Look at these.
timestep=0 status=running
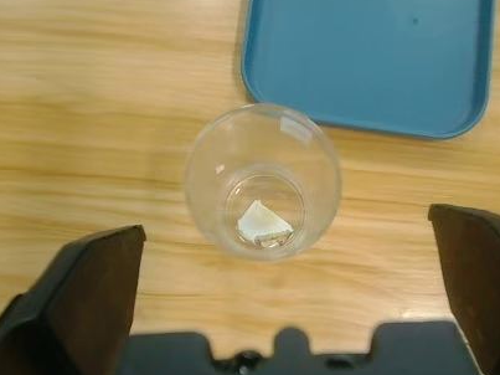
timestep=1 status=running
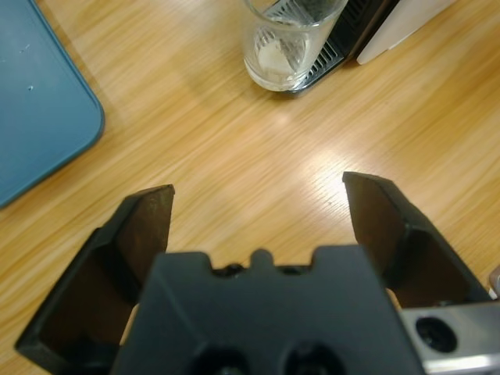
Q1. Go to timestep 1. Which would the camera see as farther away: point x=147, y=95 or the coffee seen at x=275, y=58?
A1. point x=147, y=95

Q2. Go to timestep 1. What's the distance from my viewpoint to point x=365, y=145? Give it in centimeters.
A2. 24.5

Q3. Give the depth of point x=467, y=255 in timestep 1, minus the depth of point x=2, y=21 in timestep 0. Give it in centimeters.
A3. -4.1

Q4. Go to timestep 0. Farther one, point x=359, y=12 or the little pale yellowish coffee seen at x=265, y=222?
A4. point x=359, y=12

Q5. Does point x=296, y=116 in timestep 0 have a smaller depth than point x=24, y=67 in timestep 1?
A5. yep

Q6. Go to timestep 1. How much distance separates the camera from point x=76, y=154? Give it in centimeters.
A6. 22.4

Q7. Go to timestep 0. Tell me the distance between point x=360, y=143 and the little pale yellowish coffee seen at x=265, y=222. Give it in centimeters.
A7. 8.7

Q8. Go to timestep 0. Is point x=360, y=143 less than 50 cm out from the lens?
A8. yep

